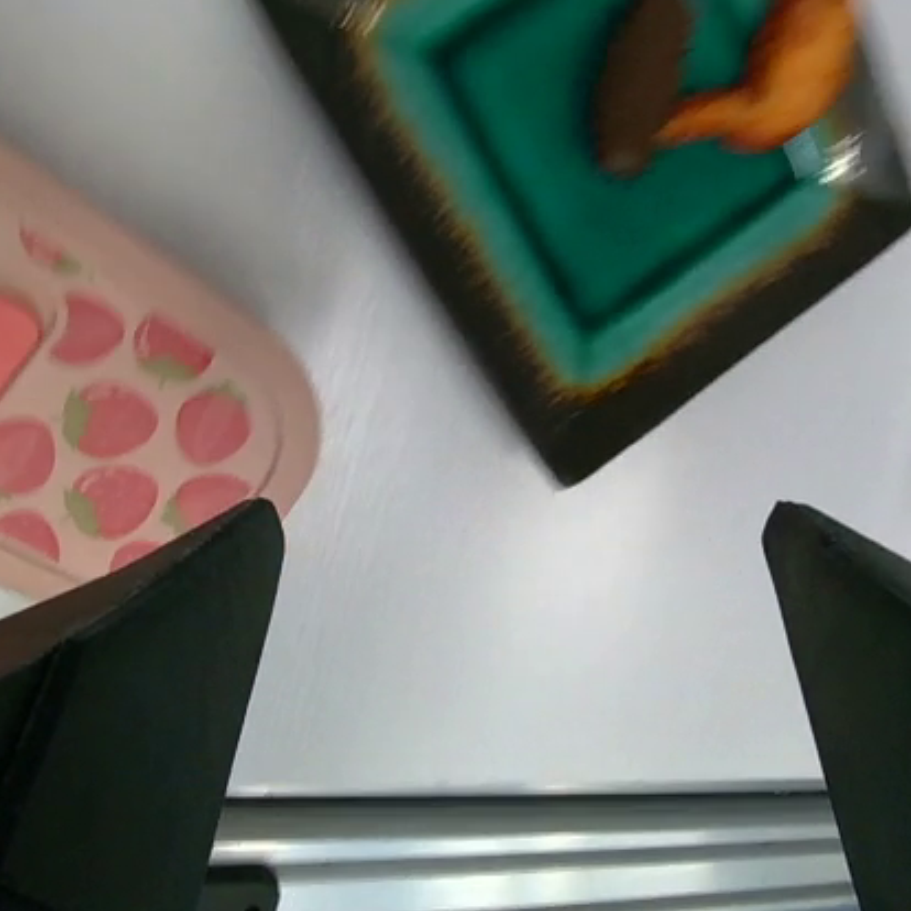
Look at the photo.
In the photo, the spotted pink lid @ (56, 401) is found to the left of the gripper.
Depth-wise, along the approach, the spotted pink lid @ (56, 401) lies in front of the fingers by 3 inches.
